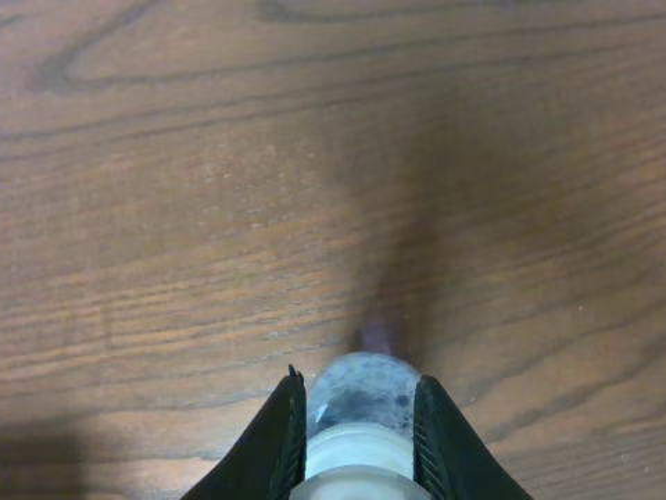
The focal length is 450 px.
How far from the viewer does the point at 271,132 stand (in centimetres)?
25.1

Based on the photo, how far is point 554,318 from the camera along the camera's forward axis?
21.9cm

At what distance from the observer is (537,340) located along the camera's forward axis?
0.219 m

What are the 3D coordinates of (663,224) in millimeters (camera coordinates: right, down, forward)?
(169, -13, 217)

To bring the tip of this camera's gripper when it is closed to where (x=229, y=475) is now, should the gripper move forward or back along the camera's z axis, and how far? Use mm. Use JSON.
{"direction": "back", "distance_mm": 37}

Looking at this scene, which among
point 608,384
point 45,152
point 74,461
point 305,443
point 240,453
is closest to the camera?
point 240,453

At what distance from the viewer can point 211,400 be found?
0.237 metres

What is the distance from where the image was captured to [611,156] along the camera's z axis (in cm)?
22.4

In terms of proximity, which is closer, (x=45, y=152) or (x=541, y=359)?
(x=541, y=359)

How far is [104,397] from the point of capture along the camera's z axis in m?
0.245

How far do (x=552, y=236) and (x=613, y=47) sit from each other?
0.360 ft

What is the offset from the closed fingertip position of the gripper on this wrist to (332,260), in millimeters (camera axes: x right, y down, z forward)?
(-6, -29, 143)

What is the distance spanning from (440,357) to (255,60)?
19.2 cm

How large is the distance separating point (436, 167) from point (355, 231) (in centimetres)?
5.5

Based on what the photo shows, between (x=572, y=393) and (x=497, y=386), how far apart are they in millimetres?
36

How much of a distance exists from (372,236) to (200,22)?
161 millimetres

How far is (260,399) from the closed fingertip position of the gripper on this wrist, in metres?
0.152

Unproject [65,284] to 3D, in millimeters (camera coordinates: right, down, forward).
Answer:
(-146, 19, 256)

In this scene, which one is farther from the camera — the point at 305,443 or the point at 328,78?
the point at 328,78

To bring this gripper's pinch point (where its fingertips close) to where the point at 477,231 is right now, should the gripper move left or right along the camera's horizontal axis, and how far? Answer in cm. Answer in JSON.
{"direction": "right", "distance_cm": 6.9}

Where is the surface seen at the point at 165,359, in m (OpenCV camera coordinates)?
(-0.088, 0.058, 0.244)

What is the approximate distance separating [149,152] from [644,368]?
0.933ft

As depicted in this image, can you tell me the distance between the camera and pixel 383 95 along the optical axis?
245 mm

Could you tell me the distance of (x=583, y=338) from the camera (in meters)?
0.216

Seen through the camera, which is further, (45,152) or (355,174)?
(45,152)

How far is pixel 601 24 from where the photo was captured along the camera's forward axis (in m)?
0.233

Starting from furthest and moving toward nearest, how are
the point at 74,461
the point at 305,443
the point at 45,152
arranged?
the point at 45,152 > the point at 74,461 > the point at 305,443
